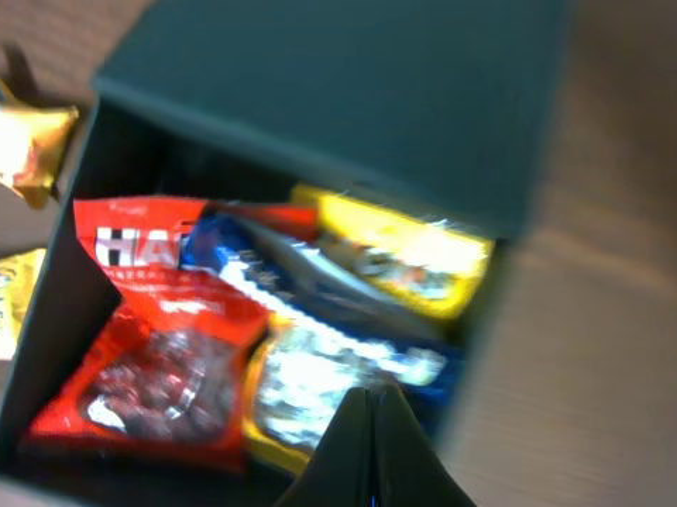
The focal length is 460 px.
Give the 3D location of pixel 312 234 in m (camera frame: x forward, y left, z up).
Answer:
(0.257, 0.014, 0.011)

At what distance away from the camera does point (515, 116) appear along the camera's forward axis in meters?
0.223

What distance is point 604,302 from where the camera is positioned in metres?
0.270

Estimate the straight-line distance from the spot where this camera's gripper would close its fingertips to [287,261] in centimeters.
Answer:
14.6

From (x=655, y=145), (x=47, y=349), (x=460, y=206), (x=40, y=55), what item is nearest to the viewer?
(x=460, y=206)

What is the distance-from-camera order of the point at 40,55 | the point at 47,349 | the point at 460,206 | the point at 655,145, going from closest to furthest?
the point at 460,206 → the point at 47,349 → the point at 655,145 → the point at 40,55

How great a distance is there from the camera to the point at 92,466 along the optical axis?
0.242 meters

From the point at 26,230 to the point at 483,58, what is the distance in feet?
0.941

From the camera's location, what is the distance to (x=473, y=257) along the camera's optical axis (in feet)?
0.808

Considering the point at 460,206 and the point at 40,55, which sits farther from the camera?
the point at 40,55

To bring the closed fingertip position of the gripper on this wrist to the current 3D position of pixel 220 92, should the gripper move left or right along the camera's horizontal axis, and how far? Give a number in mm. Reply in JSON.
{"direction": "left", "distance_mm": 58}

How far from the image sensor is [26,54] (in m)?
0.289

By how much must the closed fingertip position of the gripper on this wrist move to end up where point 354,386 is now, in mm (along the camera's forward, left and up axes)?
(153, -3, -38)

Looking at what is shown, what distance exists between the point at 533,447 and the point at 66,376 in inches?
10.62

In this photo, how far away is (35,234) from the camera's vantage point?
0.292 meters

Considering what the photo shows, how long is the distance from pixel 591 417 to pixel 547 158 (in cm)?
16.3

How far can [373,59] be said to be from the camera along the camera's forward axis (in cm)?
22.4

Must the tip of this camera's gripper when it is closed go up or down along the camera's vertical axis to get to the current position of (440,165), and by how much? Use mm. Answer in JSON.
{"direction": "up", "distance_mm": 75}

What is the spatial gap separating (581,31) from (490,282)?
16.3cm

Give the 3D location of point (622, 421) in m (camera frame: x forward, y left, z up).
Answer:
(0.271, -0.177, -0.105)

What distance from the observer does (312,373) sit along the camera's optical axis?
0.820ft

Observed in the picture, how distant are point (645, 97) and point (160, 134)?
28.8 cm

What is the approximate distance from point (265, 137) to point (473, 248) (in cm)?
12.3

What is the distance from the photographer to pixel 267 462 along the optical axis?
0.896 feet

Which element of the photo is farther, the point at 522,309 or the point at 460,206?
the point at 522,309

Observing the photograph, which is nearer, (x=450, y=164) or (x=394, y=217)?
(x=450, y=164)

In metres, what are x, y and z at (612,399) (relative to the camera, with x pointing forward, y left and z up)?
(0.271, -0.171, -0.091)
